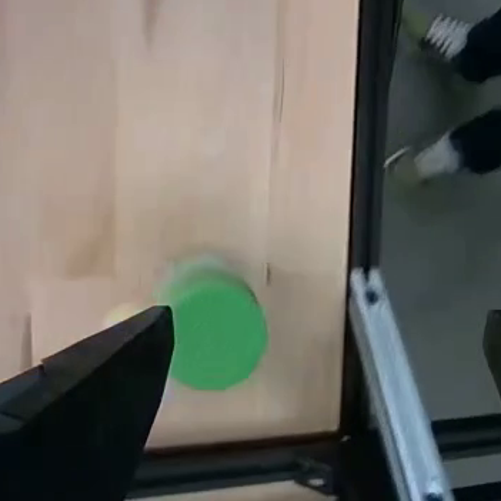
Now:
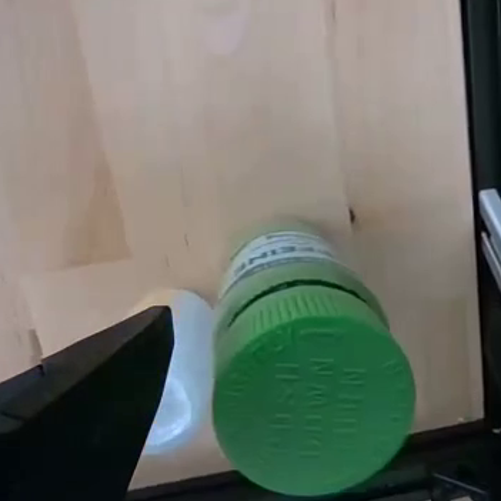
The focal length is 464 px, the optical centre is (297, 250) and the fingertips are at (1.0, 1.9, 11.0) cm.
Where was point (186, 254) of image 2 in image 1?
[154, 281]
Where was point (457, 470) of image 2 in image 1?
[314, 460]
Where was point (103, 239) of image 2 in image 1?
[99, 260]
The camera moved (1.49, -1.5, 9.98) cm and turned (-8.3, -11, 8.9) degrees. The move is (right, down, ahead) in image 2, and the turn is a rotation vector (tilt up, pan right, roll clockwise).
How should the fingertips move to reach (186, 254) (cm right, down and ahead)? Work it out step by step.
Match in image 1: (154, 281)
Lens distortion: small
Without the rotation = (154, 281) rotated by (8.3, 11, -8.9) degrees = (248, 228)
Disparity in x = 248 - 186 = 62 px
Pixels from centre = 248 - 297 = -49 px
Depth = (focal length × move right - pixels from centre × move ahead) / disparity = (464 × 1.49 - (-49) × 9.98) / 62 = (691.36 - (-489.02)) / 62 = 1180.38 / 62 = 19.0 cm
Right of the camera = (x - centre x) × depth / focal length = (186 - 297) × 19.0 / 464 = -4.5 cm
Down from the camera = (y - centre y) × depth / focal length = (254 - 250) × 19.0 / 464 = 0.2 cm
From the fingertips = (right, down, depth) - fingertips = (-4.5, 0.2, 19.0) - (1.0, 1.9, 11.0) = (-5.5, -1.7, 8.0) cm
Between the fingers? no
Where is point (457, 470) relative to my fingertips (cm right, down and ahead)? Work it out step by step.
Match in image 1: (314, 460)
Lens distortion: small
Without the rotation = (314, 460) rotated by (8.3, 11, -8.9) degrees = (428, 377)
Disparity in y = 377 - 470 = -93 px
Pixels from centre = 377 - 250 = 127 px
Depth = (focal length × move down - pixels from centre × move ahead) / disparity = (464 × (-1.5) - 127 × 9.98) / (-93) = (-696 - 1267.46) / (-93) = -1963.46 / (-93) = 21.1 cm
Right of the camera = (x - centre x) × depth / focal length = (457 - 297) × 21.1 / 464 = 7.3 cm
Down from the camera = (y - centre y) × depth / focal length = (470 - 250) × 21.1 / 464 = 10.0 cm
From the fingertips = (right, down, depth) - fingertips = (7.3, 10.0, 21.1) - (1.0, 1.9, 11.0) = (6.3, 8.1, 10.1) cm
Between the fingers? no
